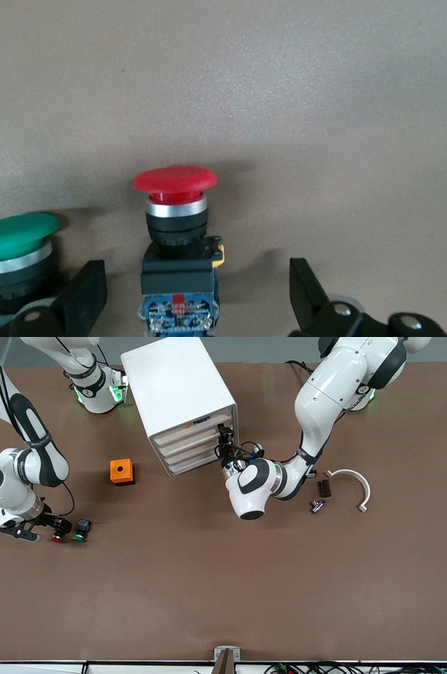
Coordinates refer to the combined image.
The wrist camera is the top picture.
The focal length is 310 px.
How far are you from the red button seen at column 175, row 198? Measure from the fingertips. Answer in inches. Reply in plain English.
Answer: Right now, the red button seen at column 175, row 198 is 1.7 in from the gripper tips.
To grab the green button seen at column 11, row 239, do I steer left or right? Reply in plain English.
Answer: Relative to the gripper, the green button seen at column 11, row 239 is on the left.
